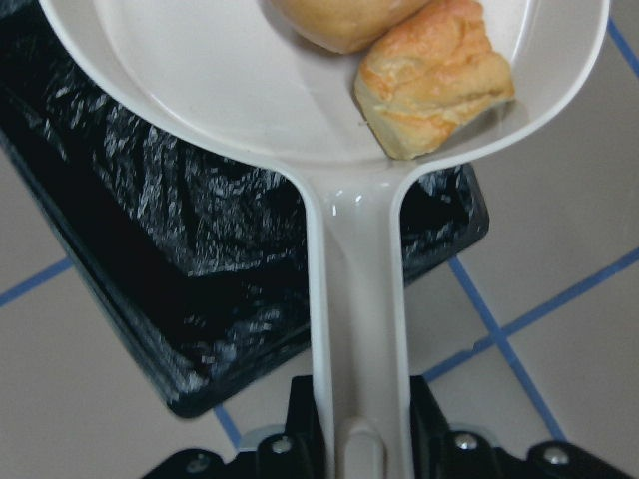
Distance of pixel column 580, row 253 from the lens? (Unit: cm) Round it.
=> approx. 40 cm
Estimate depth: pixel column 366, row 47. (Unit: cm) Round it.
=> approx. 19 cm
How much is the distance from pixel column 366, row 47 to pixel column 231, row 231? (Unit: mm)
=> approx. 202 mm
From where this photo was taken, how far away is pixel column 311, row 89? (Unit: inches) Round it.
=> approx. 8 in
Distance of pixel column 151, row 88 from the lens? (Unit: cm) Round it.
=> approx. 19 cm
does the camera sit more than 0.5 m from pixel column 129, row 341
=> nope
